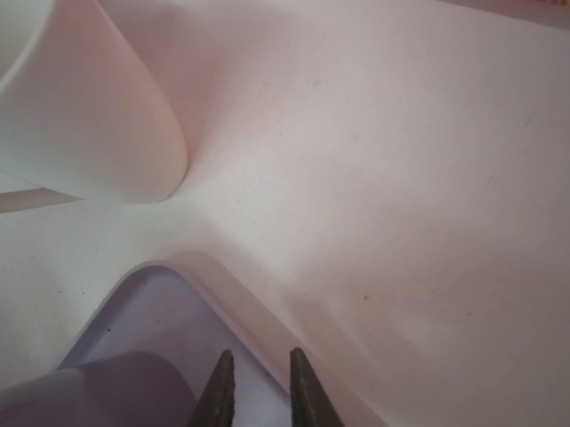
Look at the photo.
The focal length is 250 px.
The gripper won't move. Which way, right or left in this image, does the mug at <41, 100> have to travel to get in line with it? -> right
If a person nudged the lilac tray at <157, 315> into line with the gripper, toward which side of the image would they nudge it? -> right
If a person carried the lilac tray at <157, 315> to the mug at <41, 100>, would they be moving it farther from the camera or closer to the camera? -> closer
